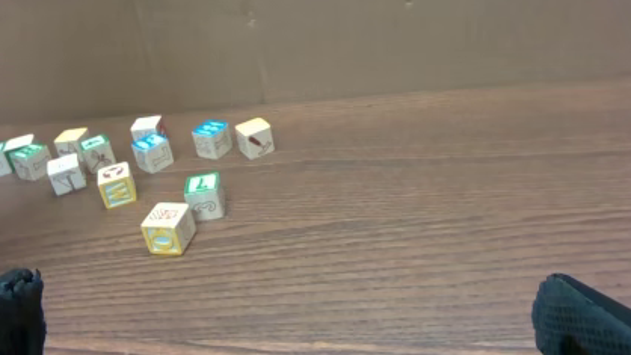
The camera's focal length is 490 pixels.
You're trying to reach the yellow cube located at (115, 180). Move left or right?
left
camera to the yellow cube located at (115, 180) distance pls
roughly 18.5 inches
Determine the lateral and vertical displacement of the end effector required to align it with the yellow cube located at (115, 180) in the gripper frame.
left 7.1 inches; down 7.1 inches
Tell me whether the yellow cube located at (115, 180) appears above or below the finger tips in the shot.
above
